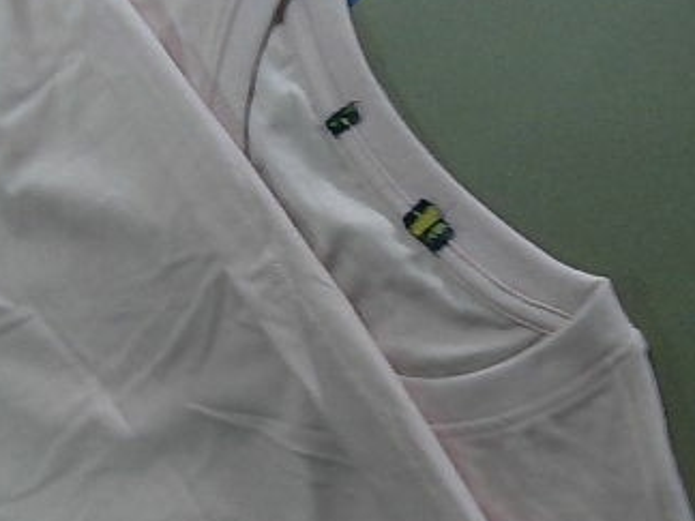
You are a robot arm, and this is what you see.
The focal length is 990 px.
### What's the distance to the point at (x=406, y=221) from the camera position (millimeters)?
339 mm

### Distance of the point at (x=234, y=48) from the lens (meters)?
0.371 m

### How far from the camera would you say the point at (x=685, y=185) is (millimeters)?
296 mm

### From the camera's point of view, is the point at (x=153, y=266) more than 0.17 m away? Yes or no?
yes

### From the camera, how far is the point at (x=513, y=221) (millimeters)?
322 mm

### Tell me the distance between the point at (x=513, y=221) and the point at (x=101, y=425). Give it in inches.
7.3 in

